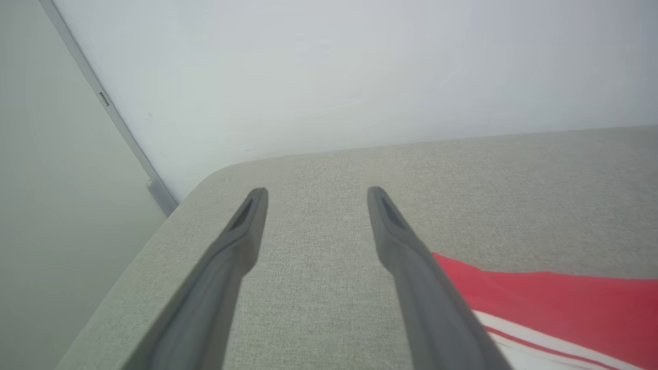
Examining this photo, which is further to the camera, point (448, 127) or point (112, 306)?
point (448, 127)

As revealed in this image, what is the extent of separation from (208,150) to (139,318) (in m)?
0.574

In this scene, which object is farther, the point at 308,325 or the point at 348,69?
the point at 348,69

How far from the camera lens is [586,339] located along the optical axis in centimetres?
16.6

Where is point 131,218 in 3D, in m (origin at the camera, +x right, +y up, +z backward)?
(-0.604, -0.129, -0.745)

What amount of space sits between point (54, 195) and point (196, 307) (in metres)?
0.767

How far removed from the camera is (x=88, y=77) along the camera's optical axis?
0.626 meters

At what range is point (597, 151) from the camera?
345mm

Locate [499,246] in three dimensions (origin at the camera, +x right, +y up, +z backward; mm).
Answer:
(172, -71, -250)

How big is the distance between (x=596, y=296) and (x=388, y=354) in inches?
6.85

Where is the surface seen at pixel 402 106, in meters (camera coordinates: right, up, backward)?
(0.176, 0.172, -0.609)

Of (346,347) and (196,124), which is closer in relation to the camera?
(346,347)

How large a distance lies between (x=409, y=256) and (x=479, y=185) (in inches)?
12.25

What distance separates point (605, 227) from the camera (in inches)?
9.55

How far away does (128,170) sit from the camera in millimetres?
745

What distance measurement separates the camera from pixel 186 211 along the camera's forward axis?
0.427m

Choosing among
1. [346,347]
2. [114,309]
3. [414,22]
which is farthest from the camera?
[414,22]

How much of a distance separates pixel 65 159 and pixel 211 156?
13.34 inches

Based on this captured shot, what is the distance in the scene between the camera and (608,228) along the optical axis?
9.49 inches

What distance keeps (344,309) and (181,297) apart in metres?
0.197

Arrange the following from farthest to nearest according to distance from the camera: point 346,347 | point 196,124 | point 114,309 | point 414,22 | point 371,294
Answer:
1. point 196,124
2. point 414,22
3. point 114,309
4. point 371,294
5. point 346,347

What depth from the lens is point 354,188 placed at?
1.220 ft

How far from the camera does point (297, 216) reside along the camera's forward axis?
345 mm
